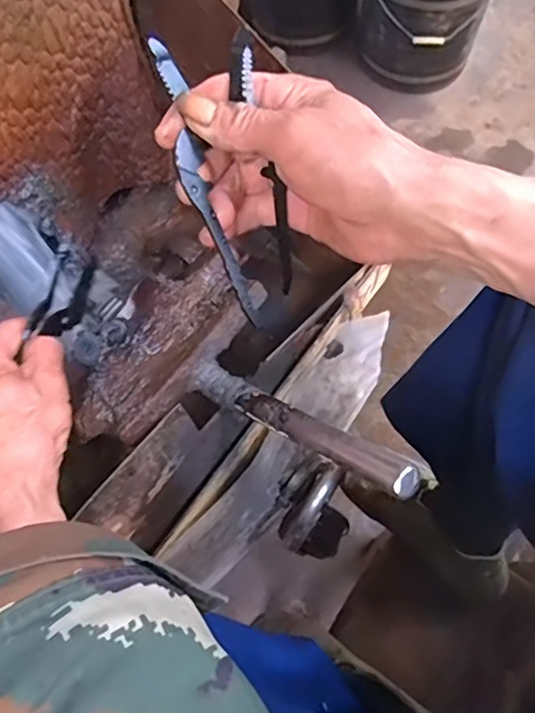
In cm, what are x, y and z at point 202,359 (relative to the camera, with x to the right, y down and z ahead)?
(-4.6, 0.2, 40.3)

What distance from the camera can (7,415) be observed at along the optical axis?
0.306 meters

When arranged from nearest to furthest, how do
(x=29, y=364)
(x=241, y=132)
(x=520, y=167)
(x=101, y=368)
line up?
(x=241, y=132) → (x=29, y=364) → (x=101, y=368) → (x=520, y=167)

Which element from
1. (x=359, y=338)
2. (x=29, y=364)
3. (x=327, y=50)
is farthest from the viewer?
(x=327, y=50)

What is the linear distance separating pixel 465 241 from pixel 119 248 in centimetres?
46.3

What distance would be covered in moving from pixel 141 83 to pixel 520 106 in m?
1.504

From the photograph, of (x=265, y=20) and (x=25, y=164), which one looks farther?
(x=265, y=20)

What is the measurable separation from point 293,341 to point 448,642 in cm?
44.3

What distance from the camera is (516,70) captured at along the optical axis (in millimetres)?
1740

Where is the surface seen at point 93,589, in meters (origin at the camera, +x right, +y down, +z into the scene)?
(-0.072, 0.097, 0.235)

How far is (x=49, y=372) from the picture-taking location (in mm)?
336

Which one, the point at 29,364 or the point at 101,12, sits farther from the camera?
the point at 101,12

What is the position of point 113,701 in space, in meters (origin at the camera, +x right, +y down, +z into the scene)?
(-0.060, 0.134, 0.220)

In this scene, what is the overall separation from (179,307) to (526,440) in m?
0.254

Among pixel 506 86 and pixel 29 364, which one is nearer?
pixel 29 364

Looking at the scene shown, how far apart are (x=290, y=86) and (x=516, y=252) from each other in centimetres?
13.7

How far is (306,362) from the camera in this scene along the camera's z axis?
1.654 ft

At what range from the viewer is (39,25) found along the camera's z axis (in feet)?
1.441

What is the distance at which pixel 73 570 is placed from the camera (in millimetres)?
237

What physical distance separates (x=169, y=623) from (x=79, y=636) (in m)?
0.037

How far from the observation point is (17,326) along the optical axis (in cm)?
36.1

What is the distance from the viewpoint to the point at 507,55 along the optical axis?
5.765 feet

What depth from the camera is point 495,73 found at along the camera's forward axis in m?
1.745
